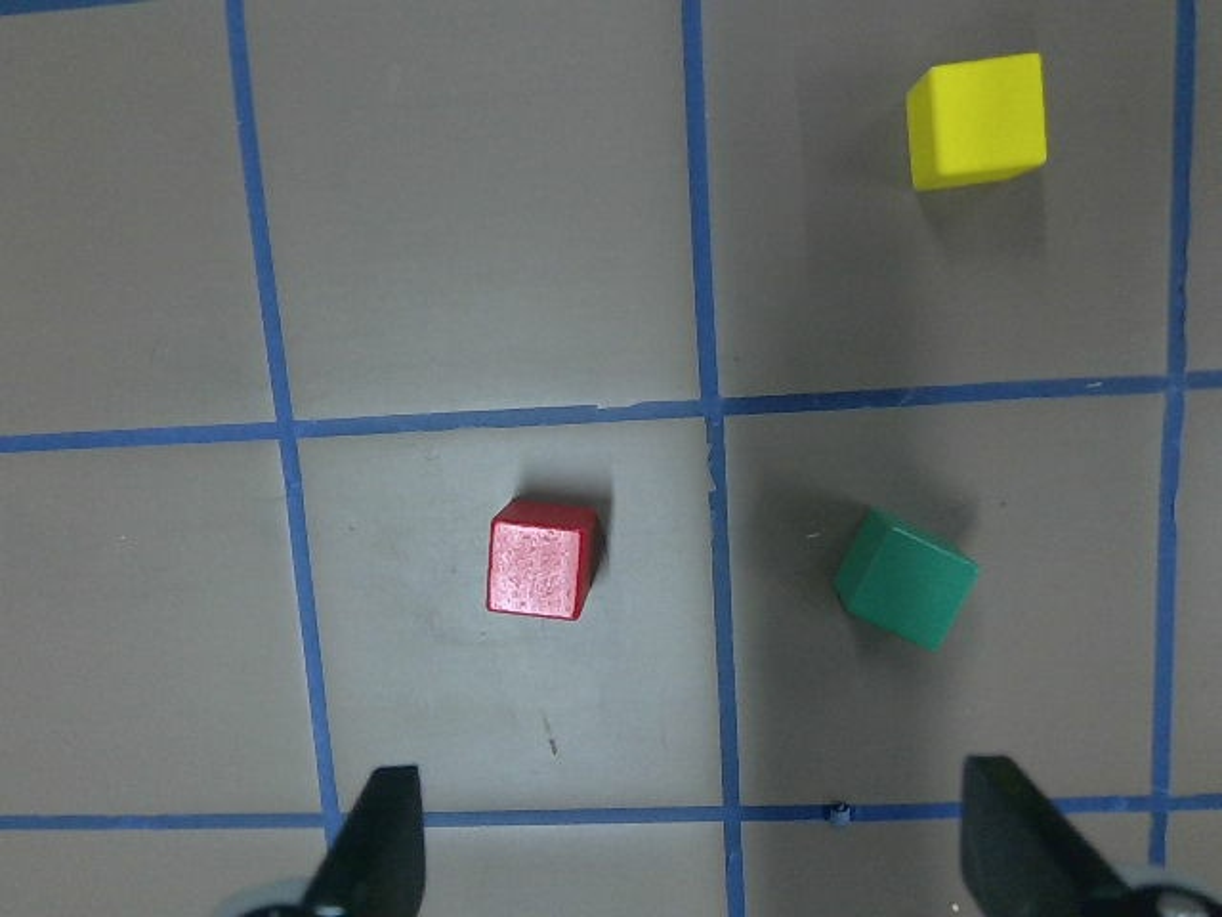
Operator: With the gripper opened to 10 cm, will the red block fit between the fingers? (yes/no)
Robot: yes
